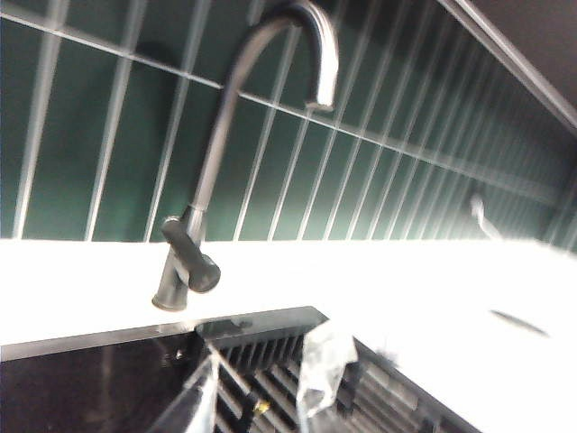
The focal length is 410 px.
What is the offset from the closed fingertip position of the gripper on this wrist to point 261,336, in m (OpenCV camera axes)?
(-0.037, 0.122, 0.455)

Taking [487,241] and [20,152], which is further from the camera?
[487,241]

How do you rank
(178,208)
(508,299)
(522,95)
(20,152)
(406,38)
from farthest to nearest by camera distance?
(522,95), (508,299), (406,38), (178,208), (20,152)

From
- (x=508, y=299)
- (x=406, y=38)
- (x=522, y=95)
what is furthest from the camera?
(x=522, y=95)

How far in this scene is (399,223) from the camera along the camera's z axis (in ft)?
3.336

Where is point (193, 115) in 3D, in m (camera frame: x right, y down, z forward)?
(-0.139, -0.137, 0.553)

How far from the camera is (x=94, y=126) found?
0.478 metres

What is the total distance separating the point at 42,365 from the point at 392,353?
0.446 m

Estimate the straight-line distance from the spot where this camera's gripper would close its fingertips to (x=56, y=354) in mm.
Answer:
381

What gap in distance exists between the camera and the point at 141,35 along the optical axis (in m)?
0.476

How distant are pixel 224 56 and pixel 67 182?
25.5 cm

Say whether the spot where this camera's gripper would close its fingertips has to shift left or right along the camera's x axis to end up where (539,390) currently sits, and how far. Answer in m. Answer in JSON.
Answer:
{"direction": "right", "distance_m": 0.382}

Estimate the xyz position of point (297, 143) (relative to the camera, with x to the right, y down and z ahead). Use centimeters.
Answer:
(0.3, -12.7, 70.0)

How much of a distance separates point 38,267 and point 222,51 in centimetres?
35.4

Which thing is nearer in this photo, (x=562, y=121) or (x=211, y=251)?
(x=211, y=251)

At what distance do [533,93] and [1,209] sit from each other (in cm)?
134.9

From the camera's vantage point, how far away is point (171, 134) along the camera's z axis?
0.543 metres

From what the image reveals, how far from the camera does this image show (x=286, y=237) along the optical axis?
2.517 feet

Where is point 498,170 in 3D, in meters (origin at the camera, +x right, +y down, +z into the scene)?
(0.627, -0.148, 1.277)

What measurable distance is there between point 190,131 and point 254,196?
16.5cm

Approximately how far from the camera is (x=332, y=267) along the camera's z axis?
0.898 meters

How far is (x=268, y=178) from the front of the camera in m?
0.685

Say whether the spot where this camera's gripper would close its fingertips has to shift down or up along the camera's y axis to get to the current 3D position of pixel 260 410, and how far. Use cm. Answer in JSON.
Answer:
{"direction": "down", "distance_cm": 15.7}

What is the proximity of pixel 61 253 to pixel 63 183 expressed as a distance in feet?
0.294

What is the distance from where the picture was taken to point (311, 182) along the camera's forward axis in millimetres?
757

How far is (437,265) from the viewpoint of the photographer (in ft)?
3.973

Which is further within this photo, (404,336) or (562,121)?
(562,121)
